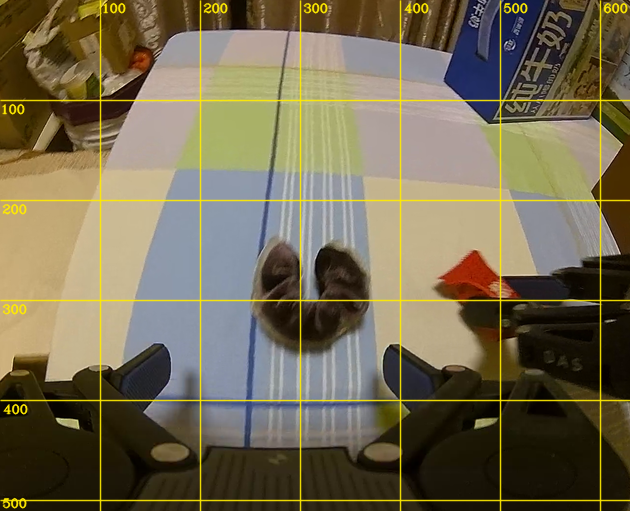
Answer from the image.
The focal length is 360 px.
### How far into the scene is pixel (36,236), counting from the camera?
In this image, the depth of pixel (36,236) is roughly 20.5 inches.

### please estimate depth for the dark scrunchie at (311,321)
The z-distance from the camera to the dark scrunchie at (311,321) is 7.1 inches.

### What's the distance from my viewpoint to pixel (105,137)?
Measured from the camera, pixel (105,137) is 29.5 inches away.

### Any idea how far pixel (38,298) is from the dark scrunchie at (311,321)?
The Euclidean distance from pixel (38,298) to the dark scrunchie at (311,321) measures 20.5 inches.

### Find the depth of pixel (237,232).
Along the camera's viewing axis, pixel (237,232) is 9.4 inches out.

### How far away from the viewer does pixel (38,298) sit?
Looking through the camera, pixel (38,298) is about 18.0 inches away.

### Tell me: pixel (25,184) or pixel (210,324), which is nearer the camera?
Weighing pixel (25,184) against pixel (210,324) for camera distance, the nearer is pixel (210,324).

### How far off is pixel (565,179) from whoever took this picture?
Pixel (565,179) has a depth from the camera of 13.0 inches.

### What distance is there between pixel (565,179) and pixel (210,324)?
The vector from pixel (565,179) to pixel (210,324) has a length of 15.2 inches.

